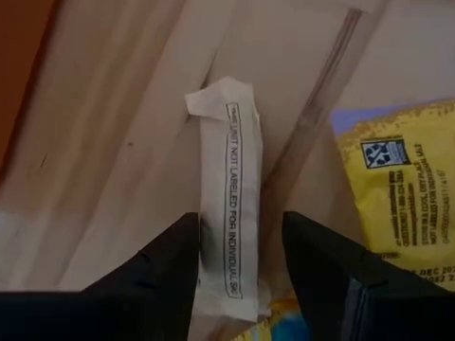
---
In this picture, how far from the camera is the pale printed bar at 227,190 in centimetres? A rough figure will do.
10 centimetres
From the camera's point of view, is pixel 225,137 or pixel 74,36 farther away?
pixel 74,36
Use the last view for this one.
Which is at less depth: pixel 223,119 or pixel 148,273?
pixel 148,273
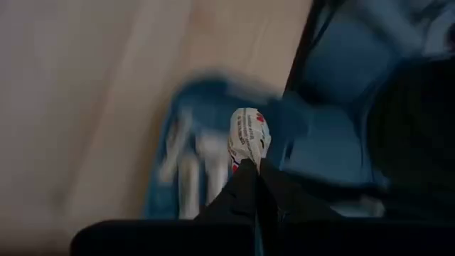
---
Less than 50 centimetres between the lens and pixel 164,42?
yes
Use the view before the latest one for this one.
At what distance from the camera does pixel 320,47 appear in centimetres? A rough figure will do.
11 centimetres
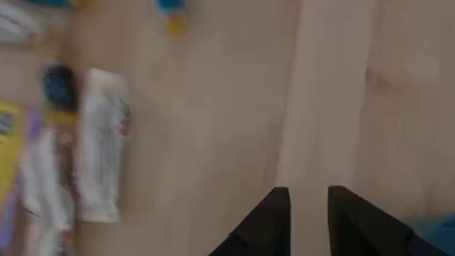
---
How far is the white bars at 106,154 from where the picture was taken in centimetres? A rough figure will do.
21 centimetres
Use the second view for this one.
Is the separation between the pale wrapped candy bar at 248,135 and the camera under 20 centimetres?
yes
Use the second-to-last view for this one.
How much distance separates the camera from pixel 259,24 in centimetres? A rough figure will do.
28 centimetres
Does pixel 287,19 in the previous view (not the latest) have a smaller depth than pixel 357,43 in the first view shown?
no
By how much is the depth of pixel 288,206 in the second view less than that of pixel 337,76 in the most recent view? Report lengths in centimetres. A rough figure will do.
16 centimetres
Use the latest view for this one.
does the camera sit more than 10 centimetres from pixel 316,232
yes
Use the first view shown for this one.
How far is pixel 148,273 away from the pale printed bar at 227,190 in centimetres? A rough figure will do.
5 centimetres
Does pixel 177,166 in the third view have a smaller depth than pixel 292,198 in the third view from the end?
no
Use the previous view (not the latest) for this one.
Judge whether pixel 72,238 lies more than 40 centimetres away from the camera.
no
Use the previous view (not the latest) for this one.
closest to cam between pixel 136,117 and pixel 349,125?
pixel 136,117
